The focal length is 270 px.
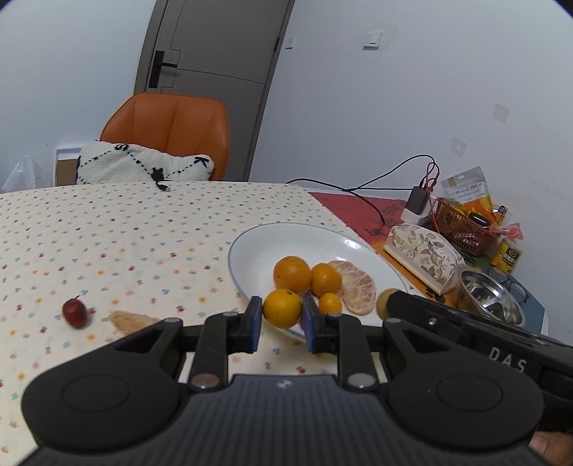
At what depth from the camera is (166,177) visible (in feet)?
2.499

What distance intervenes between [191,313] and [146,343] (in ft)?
0.528

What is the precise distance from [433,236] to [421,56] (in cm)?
82.1

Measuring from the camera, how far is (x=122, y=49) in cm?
102.7

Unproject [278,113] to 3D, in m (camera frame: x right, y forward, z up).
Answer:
(-0.037, 1.571, 0.802)

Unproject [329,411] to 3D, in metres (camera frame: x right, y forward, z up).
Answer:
(0.010, 0.049, -0.038)

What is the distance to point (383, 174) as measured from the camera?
3.236 feet

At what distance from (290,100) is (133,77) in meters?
0.975

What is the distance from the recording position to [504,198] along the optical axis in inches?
23.17

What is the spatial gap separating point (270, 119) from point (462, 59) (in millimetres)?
1271

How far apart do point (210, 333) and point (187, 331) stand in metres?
0.014

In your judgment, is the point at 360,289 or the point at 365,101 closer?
the point at 360,289

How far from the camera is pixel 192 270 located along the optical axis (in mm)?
288

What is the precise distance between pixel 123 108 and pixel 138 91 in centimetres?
69.9

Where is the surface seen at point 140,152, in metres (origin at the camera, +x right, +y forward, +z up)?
(-0.455, 0.725, 0.274)

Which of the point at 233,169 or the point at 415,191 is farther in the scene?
the point at 233,169

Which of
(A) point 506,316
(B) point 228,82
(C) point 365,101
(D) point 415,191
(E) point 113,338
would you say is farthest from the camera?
(B) point 228,82

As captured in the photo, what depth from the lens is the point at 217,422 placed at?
45 mm

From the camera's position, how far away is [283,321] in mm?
136

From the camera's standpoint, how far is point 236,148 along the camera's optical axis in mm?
1790

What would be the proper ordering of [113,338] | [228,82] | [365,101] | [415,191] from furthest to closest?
[228,82] → [365,101] → [415,191] → [113,338]

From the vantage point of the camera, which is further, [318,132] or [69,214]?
[318,132]

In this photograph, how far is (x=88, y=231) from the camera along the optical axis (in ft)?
0.947
